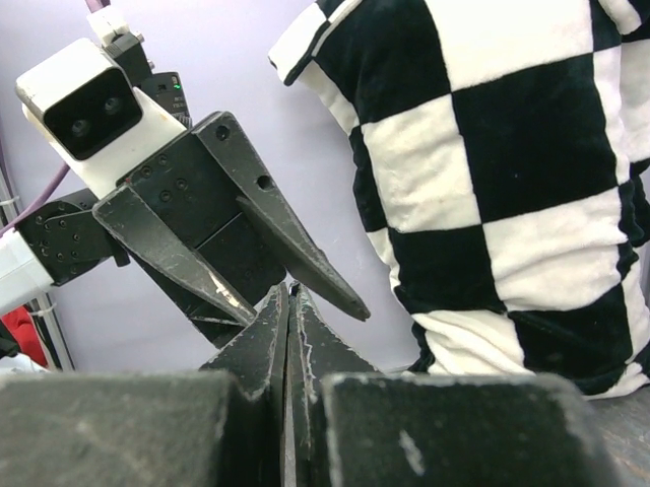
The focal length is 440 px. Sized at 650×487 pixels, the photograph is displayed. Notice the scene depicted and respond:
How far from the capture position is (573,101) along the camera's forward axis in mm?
462

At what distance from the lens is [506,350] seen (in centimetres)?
55.1

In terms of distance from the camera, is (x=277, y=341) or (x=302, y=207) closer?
(x=277, y=341)

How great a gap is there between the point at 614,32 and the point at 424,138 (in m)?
0.225

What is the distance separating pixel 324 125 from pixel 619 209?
14.77 inches

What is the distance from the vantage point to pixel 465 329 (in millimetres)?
571

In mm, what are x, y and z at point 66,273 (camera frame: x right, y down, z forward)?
(-195, 23, 316)

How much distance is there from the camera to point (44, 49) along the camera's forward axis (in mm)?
540

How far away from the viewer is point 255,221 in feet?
0.739

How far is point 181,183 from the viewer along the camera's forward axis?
216 millimetres

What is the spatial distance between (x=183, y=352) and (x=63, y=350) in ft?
0.620

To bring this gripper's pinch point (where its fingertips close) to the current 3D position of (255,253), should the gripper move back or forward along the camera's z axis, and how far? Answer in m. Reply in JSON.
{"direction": "forward", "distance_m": 0.095}

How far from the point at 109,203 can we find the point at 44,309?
0.582 meters

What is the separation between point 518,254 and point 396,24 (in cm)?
28.2

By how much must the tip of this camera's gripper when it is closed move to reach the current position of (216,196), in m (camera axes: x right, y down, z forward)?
(-0.045, -0.042, 0.077)

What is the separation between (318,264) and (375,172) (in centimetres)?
38.9

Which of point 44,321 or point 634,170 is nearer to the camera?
point 634,170

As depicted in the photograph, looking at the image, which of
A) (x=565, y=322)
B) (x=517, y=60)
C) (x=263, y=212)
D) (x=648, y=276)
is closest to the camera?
(x=263, y=212)

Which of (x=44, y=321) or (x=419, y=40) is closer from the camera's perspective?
(x=419, y=40)

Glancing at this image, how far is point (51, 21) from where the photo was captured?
0.531 meters

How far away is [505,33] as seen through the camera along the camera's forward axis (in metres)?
0.440

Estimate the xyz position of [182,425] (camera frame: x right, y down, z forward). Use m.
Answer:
(-0.010, 0.013, 0.030)

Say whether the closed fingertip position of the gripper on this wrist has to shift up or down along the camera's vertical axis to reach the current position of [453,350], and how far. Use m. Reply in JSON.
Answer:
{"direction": "down", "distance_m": 0.122}

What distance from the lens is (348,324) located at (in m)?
0.740

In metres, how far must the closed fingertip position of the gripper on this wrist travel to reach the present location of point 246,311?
0.049

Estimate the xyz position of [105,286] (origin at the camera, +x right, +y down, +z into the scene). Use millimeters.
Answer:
(-347, 68, 668)

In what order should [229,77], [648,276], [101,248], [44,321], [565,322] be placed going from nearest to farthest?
[101,248] → [565,322] → [229,77] → [44,321] → [648,276]
